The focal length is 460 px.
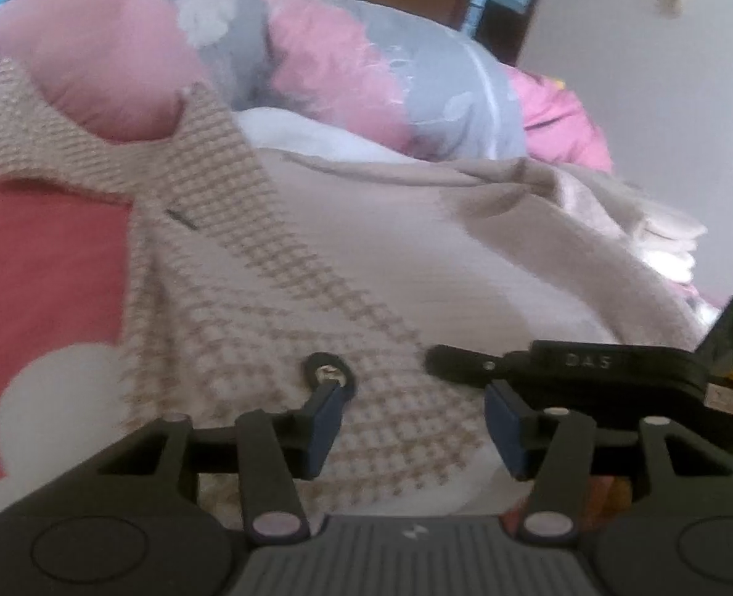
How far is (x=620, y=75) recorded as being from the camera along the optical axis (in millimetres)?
1556

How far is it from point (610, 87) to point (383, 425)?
1962 millimetres

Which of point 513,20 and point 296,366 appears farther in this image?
point 513,20

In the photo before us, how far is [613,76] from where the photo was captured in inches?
62.50

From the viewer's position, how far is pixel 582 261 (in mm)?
428

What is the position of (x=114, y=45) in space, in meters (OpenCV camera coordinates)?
(-0.335, -0.319, 0.470)

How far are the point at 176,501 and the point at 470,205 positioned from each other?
1.835 feet

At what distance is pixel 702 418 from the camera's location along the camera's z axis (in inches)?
6.89

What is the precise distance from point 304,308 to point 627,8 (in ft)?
6.80

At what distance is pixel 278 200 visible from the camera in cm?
36.1

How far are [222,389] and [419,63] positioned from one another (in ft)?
2.13

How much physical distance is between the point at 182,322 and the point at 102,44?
0.50 metres

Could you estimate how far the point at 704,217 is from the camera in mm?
1287

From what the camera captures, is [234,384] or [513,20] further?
[513,20]

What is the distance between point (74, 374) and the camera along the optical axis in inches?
7.67

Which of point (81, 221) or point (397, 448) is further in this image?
point (81, 221)

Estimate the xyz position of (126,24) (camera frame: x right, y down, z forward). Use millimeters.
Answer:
(-328, -352, 474)

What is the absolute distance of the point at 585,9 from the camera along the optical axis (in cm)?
167.2

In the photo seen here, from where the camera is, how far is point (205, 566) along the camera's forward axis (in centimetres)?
5.4

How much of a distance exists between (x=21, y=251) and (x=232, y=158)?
0.619ft

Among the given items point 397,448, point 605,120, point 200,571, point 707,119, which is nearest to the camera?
point 200,571

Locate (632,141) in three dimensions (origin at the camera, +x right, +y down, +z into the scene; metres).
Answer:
(1.034, -0.618, 1.537)

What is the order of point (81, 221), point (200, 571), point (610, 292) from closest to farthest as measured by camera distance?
point (200, 571) → point (81, 221) → point (610, 292)
